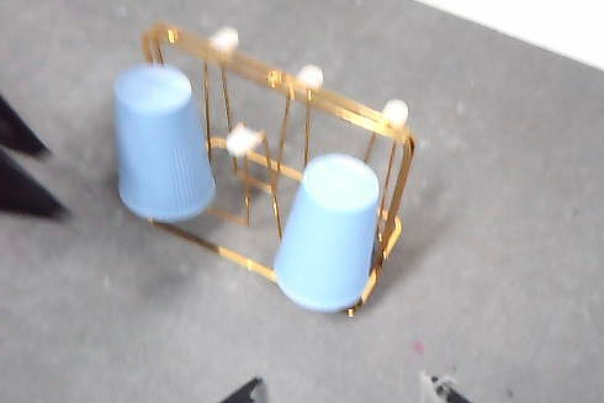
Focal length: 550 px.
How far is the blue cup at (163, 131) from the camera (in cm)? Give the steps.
True size ≈ 12.6 cm
Edge pixels: (160, 66), (168, 221)
Size in pixels = √((168 - 160)² + (221 - 66)²) = 155 px
Depth = focal length × true size / size in pixels = 550 × 12.6 / 155 = 44.7 cm
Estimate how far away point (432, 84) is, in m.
0.693
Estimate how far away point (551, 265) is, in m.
0.566
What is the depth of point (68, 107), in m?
0.595
